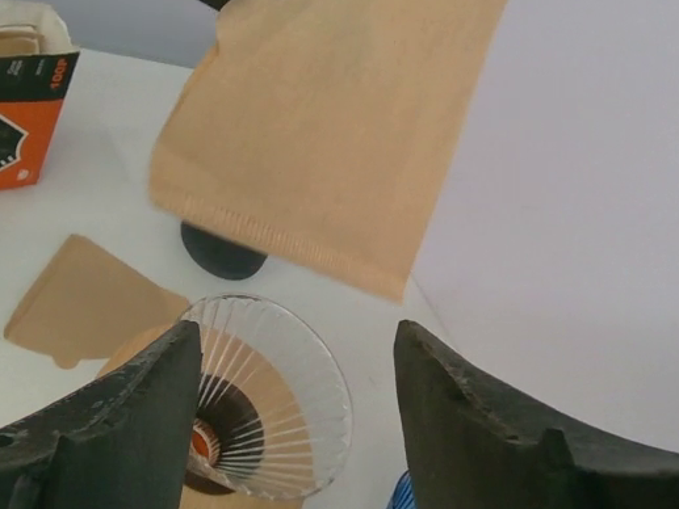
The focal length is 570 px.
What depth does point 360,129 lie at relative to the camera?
0.15m

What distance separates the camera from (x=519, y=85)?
2.152 ft

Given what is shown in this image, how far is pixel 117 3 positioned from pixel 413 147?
63.8 cm

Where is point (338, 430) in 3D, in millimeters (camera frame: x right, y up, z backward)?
(-1, -86, -274)

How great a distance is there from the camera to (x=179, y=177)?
126 mm

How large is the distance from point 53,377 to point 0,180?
165 millimetres

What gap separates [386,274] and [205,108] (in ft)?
0.25

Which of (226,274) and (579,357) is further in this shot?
(579,357)

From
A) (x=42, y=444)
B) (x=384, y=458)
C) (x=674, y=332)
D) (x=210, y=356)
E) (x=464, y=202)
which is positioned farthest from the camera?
(x=464, y=202)

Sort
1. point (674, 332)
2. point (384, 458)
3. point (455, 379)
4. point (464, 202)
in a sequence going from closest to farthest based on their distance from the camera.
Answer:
point (455, 379)
point (384, 458)
point (674, 332)
point (464, 202)

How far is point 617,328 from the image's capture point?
61.1 cm

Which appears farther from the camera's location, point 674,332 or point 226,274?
point 674,332

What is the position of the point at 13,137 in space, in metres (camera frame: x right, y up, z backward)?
(-0.237, 0.086, -0.397)

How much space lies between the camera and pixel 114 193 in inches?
20.14

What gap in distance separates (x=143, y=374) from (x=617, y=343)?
24.10 inches

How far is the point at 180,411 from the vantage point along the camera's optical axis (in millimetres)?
119

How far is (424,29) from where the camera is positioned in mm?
160

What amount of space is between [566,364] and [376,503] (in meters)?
0.29

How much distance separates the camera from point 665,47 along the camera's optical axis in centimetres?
56.4

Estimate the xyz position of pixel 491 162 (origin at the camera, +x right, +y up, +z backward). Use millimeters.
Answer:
(179, 109, -684)

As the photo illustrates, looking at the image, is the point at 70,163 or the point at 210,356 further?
the point at 70,163

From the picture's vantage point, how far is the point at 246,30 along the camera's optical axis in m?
0.13

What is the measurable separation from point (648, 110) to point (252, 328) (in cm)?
48.9
